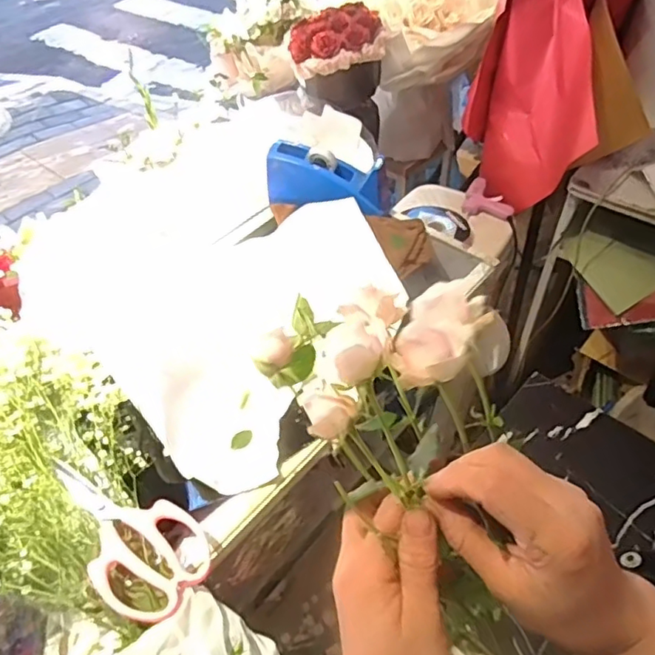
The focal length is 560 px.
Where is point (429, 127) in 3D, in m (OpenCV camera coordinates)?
(0.325, -0.639, 1.787)

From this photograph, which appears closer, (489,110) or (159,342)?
(159,342)

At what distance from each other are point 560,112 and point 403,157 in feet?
2.430

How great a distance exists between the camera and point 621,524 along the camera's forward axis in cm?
80.5

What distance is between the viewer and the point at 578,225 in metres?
1.151

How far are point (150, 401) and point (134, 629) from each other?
0.874 ft

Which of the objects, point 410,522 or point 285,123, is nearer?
point 410,522

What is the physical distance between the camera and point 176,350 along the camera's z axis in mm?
766

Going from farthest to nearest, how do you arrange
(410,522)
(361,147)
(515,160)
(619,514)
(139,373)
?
1. (361,147)
2. (515,160)
3. (619,514)
4. (139,373)
5. (410,522)

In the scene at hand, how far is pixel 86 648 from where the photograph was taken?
1.830 feet

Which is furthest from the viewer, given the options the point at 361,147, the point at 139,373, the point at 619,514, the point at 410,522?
the point at 361,147

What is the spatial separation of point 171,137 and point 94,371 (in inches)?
41.07

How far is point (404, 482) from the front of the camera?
0.296m

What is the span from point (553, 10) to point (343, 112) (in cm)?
53.2

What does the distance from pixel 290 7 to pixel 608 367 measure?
1357mm

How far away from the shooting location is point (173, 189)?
4.758 feet

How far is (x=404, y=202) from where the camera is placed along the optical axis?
1.322 metres

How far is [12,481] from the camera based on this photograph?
61.9 cm

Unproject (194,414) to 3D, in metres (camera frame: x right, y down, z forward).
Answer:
(-0.166, 0.109, 0.701)

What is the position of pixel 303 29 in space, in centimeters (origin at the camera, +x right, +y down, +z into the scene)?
(-5.7, -70.9, 133.3)

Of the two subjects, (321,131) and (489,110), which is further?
(321,131)

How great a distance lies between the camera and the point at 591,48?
1.012m

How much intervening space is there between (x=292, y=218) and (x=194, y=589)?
0.545 m
